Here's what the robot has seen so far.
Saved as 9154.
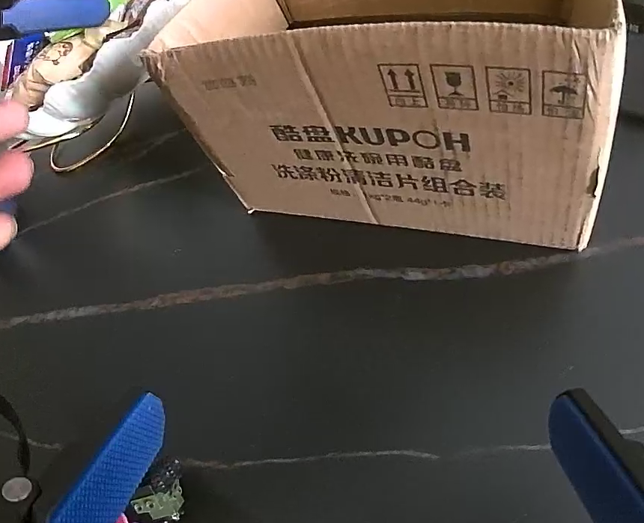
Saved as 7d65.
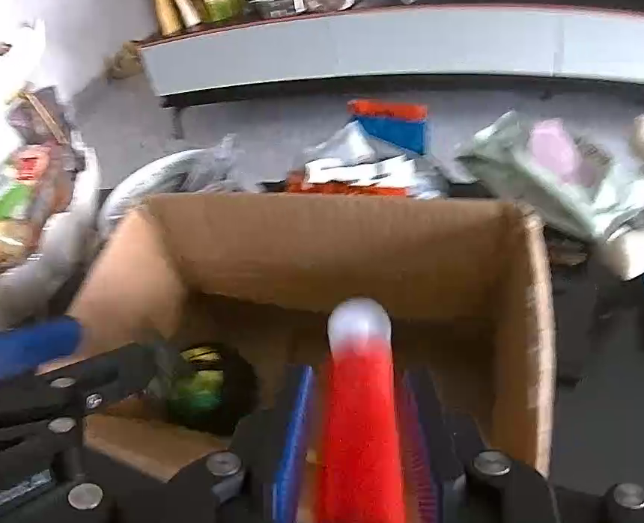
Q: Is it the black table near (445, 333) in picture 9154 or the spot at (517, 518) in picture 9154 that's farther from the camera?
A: The black table near (445, 333) in picture 9154, by depth.
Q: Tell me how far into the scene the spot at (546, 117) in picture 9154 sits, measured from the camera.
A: 6.3 in, roughly.
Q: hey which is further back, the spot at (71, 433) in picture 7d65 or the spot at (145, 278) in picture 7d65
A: The spot at (145, 278) in picture 7d65, by depth.
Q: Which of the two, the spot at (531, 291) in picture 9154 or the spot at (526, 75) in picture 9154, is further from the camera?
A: The spot at (531, 291) in picture 9154 is the farther one.
